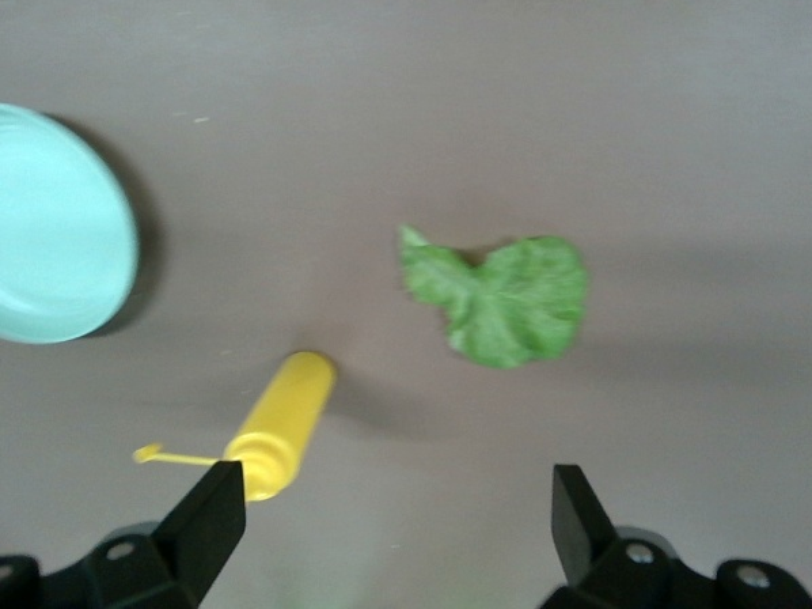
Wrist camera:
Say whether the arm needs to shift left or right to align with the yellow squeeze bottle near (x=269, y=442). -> Confirmed: left.
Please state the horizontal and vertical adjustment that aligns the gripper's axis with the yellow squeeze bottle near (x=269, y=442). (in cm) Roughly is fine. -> To center the yellow squeeze bottle near (x=269, y=442) on the tool axis, the gripper moves 10 centimeters left and 7 centimeters down.
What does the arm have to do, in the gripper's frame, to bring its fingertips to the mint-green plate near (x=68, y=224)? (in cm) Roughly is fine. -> The fingertips need to go 30 centimeters left, 8 centimeters up and 30 centimeters forward.
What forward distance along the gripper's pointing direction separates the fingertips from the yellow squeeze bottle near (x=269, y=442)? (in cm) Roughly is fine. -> 18 centimeters from the fingertips.
